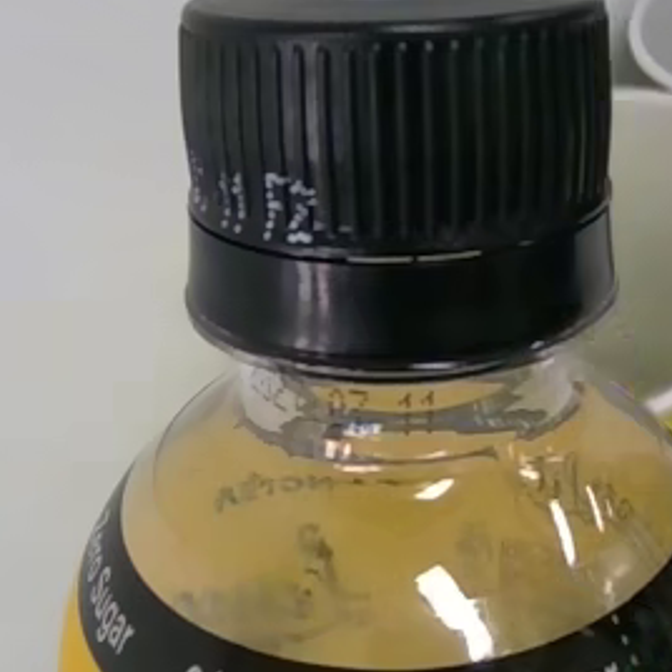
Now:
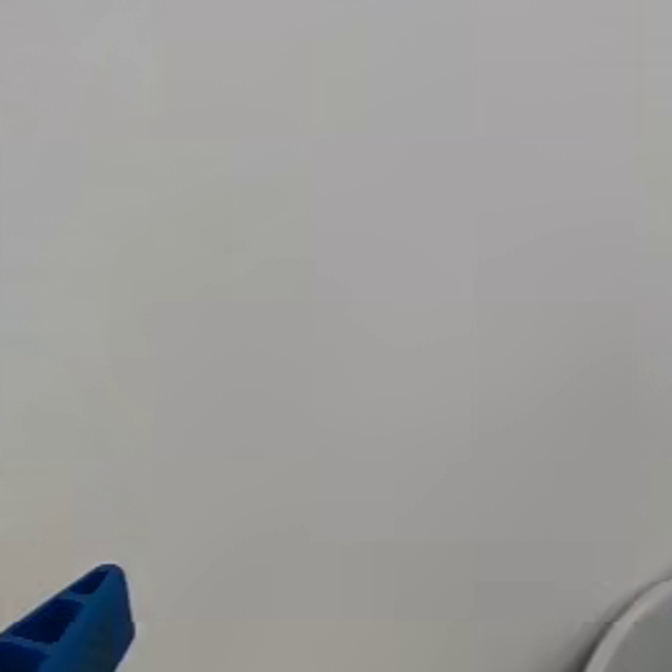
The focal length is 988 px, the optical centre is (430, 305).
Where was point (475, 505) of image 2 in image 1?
out of view
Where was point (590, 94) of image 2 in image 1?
out of view
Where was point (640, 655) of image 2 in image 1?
out of view
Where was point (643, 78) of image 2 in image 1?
out of view
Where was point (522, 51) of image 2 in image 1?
out of view
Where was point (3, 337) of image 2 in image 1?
out of view
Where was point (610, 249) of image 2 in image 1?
out of view
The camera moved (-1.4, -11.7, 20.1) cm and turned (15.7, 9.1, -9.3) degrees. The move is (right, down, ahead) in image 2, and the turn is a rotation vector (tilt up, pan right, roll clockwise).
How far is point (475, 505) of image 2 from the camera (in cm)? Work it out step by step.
Same point in image 1: out of view, so can't triangulate
Depth ≈ 28.0 cm
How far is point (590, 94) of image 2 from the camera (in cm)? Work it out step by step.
Same point in image 1: out of view, so can't triangulate
Depth ≈ 27.1 cm
